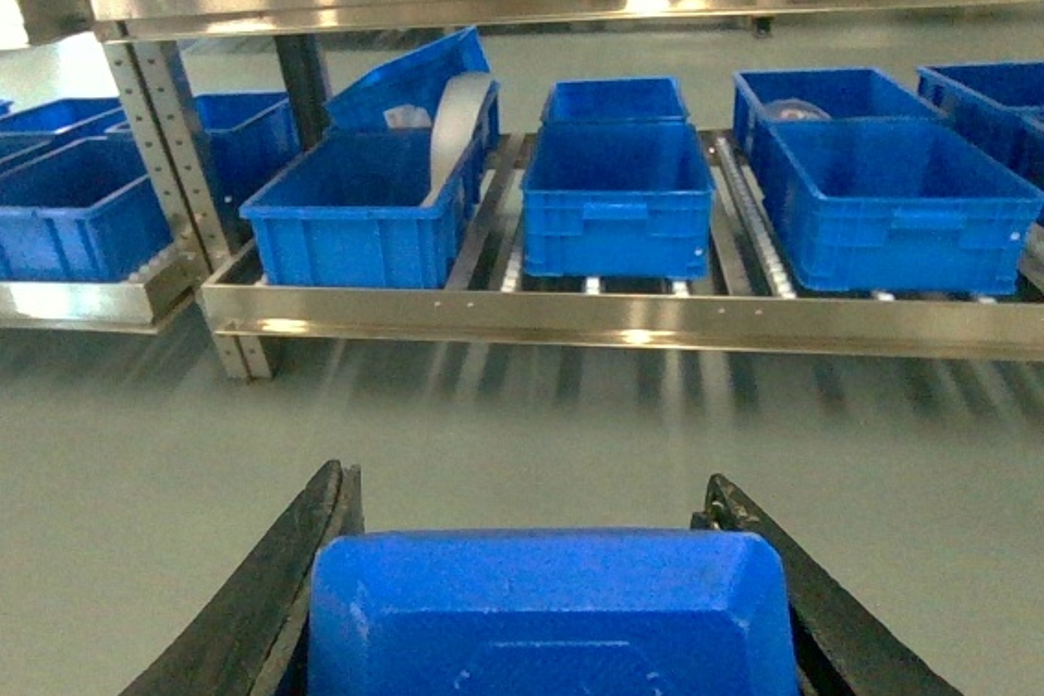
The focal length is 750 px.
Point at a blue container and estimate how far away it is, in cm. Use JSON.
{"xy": [510, 628], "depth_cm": 6.2}
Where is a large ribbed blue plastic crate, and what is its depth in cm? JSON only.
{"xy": [76, 214], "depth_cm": 137.7}
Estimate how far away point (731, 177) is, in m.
1.77
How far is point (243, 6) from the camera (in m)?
1.03
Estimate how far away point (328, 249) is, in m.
1.29
